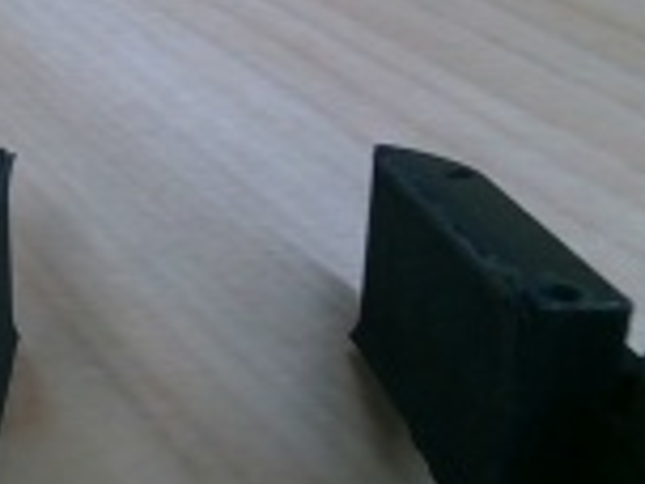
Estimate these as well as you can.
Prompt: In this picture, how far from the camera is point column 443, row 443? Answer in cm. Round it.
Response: 8 centimeters

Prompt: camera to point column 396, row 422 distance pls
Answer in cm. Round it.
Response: 11 centimeters

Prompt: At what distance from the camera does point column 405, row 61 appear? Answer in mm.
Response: 133 millimeters

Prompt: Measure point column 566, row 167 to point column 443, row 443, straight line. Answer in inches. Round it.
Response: 2 inches

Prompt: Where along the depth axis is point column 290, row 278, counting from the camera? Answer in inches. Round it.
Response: 5 inches

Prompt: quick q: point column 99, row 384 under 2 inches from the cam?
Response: no

